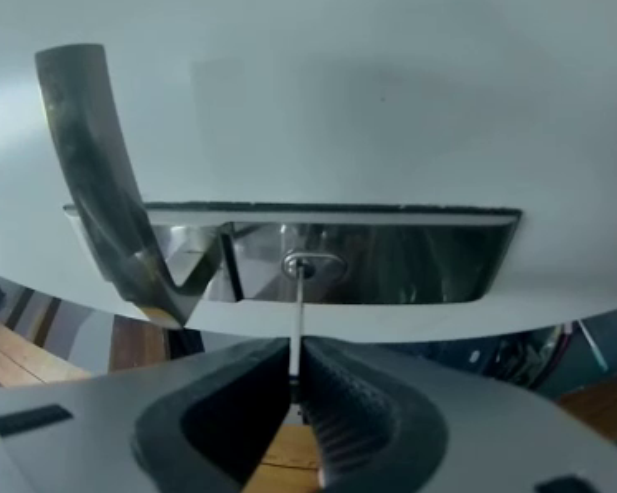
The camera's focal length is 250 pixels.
Input: how far is the surface at <381, 52> from the lock at <301, 268> in real life
I need it in millimeters. Reply in plain English.
Output: The Euclidean distance from the lock at <301, 268> to the surface at <381, 52> measures 126 mm.
Input: Find the depth of the lock at <301, 268>. I need it in millimeters. Reply in plain English.
Output: Measured from the camera, the lock at <301, 268> is 157 mm away.
Input: depth of the surface at <470, 71>
I need it in millimeters. Reply in plain English.
Output: Relative to the camera, the surface at <470, 71> sits at a depth of 91 mm.
Input: Which of these two is further from the camera: the surface at <239, 277>, the surface at <470, 43>? Reply in plain English.
Output: When the surface at <239, 277> and the surface at <470, 43> are compared by camera distance, the farther is the surface at <239, 277>.
Input: closer to camera: the surface at <381, 52> or the surface at <156, 306>? Reply in plain English.
Output: Comparing the surface at <381, 52> and the surface at <156, 306>, the smaller distance from the camera belongs to the surface at <381, 52>.
Input: Depth to the surface at <523, 139>, please. I need it in millimeters. Reply in plain English.
Output: In this image, the depth of the surface at <523, 139> is roughly 107 mm.
